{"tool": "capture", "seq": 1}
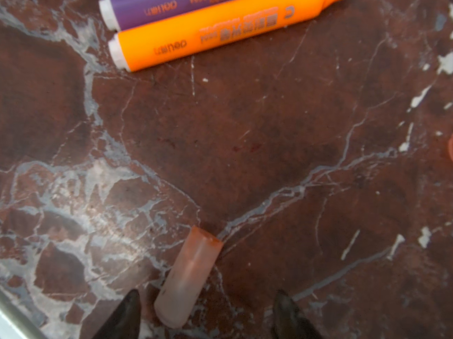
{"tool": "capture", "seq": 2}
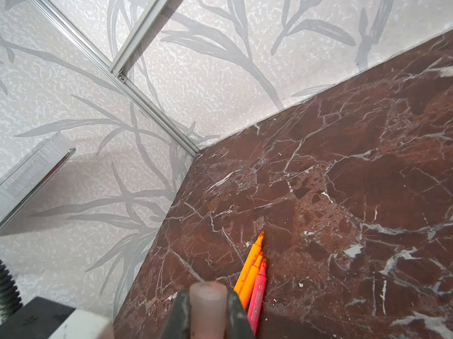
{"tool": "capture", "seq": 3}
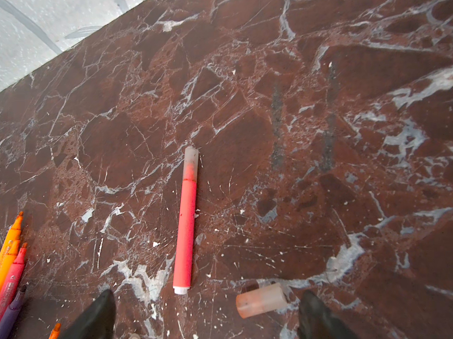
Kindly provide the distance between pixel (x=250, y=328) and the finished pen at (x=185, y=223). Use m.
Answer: 0.095
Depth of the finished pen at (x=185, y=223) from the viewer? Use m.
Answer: 0.222
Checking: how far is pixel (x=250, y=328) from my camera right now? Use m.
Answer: 0.186
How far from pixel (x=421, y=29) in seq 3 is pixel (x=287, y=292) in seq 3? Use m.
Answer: 0.239
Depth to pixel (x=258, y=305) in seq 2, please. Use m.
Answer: 0.335
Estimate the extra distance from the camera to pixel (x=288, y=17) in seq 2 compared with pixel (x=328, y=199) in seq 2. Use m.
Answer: 0.138
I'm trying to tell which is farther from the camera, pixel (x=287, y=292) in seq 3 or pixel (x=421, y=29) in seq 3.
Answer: pixel (x=421, y=29) in seq 3
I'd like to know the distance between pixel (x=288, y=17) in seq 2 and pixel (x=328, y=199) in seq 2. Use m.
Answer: 0.376
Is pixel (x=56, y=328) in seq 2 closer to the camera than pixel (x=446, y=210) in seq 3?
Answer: yes
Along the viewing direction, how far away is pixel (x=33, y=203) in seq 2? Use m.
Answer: 0.549
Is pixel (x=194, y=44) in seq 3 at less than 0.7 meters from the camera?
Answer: yes
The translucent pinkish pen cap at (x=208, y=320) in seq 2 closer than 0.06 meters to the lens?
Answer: no
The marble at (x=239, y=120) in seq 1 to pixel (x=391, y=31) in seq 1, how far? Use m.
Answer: 0.088
